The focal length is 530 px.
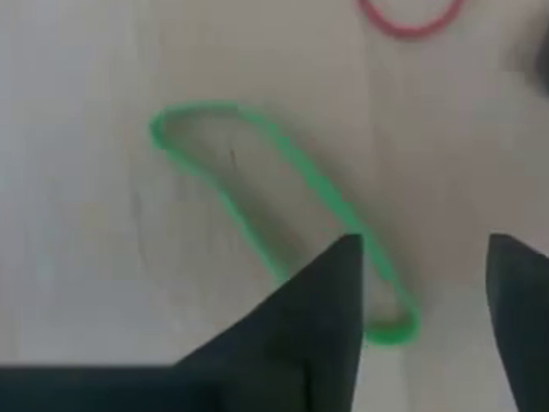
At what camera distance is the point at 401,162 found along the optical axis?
0.398 ft

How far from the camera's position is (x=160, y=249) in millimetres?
133

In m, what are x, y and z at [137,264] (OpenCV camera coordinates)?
(-0.032, 0.014, 0.135)

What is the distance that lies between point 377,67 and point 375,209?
0.108 feet

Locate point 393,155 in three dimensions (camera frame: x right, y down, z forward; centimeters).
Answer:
(2.8, -1.2, 12.1)

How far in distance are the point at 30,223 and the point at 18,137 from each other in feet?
0.067

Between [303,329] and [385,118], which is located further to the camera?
[385,118]

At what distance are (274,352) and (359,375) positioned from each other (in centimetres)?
7.7

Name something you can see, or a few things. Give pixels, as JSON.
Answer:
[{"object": "green band", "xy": [274, 207]}]

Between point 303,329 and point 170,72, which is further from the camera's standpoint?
point 170,72

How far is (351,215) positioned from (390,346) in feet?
0.112

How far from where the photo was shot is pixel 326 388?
0.086m

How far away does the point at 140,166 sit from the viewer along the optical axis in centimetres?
13.0

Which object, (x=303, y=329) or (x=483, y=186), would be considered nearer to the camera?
(x=303, y=329)

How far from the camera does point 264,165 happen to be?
12.6 centimetres

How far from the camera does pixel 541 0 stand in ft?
0.362

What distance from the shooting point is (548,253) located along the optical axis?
0.120 m

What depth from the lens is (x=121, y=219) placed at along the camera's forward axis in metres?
0.133
